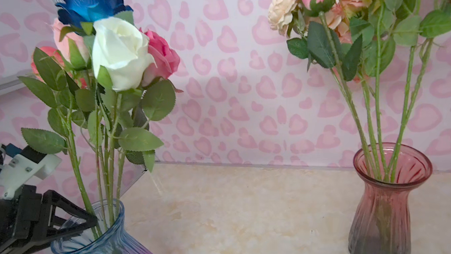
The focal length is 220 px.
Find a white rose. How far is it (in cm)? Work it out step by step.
Location: (119, 47)
Edges: (92, 60), (147, 45)
Size in pixels = √((147 - 92)² + (60 - 45)²) = 57 px
Actual size ≈ 4.9 cm
Distance from the camera = focal length · actual size / size in pixels = 220 · 4.9 / 57 = 18.9 cm
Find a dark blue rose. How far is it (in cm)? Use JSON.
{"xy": [93, 1], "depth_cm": 24.1}
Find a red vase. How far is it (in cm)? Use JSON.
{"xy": [379, 245], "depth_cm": 37.3}
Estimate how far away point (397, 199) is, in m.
0.318
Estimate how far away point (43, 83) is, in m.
0.312
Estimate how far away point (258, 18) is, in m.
0.546
